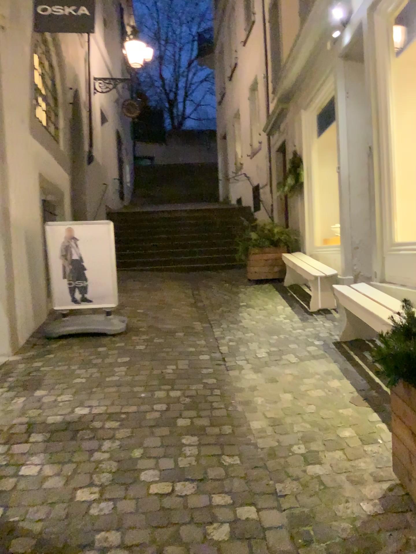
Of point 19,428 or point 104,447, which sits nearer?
point 104,447

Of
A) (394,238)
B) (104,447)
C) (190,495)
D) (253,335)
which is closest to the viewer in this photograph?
(190,495)

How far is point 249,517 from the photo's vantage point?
1882 mm

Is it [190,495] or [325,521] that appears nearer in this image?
[325,521]

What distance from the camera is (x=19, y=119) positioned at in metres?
4.38

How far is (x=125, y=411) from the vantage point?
282cm

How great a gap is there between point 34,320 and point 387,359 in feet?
11.6

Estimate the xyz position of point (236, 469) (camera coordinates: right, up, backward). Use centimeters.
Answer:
(14, -96, -222)

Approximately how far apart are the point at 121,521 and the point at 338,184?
160 inches

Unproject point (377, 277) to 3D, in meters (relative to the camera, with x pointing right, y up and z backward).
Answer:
(1.43, -0.05, -3.87)

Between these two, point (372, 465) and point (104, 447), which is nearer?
point (372, 465)

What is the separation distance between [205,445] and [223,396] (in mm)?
652

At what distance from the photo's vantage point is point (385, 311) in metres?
3.09

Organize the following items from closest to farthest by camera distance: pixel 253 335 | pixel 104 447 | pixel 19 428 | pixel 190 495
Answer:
pixel 190 495 < pixel 104 447 < pixel 19 428 < pixel 253 335

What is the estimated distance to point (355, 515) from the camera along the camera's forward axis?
1836 mm

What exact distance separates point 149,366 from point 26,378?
91cm

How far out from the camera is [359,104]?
15.0 feet

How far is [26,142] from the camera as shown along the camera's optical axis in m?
4.59

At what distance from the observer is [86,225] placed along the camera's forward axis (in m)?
4.56

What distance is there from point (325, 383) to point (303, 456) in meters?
0.90

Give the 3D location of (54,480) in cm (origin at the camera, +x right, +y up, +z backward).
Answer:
(-70, -96, -212)

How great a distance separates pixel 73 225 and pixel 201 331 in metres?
1.65

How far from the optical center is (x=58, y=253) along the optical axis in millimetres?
4574
